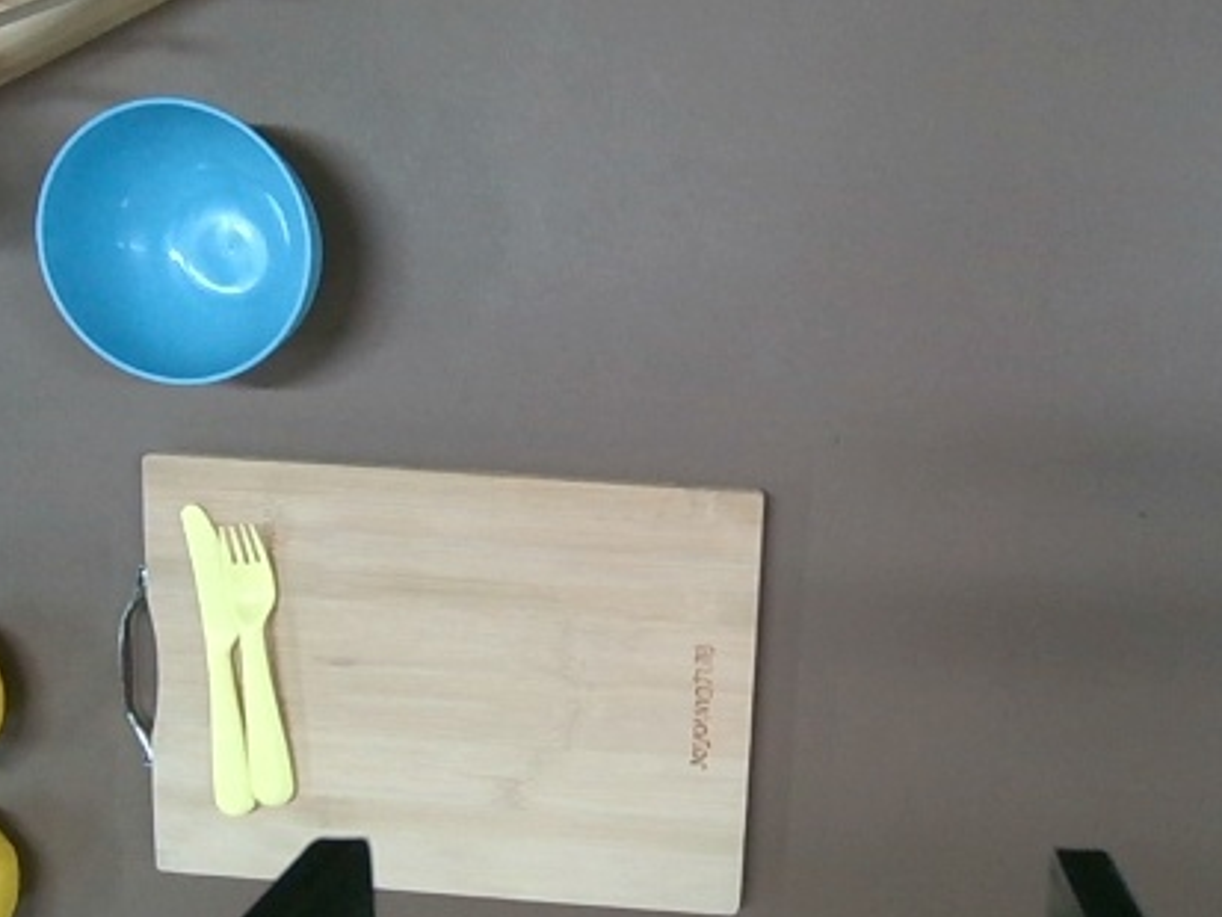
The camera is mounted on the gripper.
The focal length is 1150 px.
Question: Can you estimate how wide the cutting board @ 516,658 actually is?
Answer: 0.323 m

